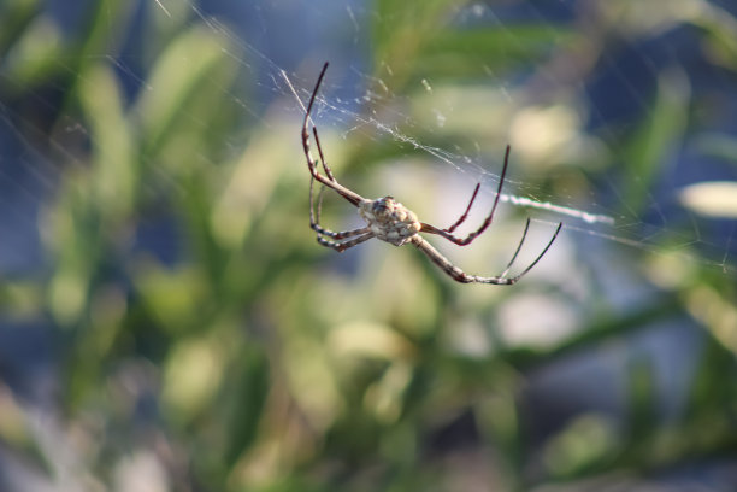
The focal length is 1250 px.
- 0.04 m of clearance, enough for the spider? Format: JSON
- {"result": true}
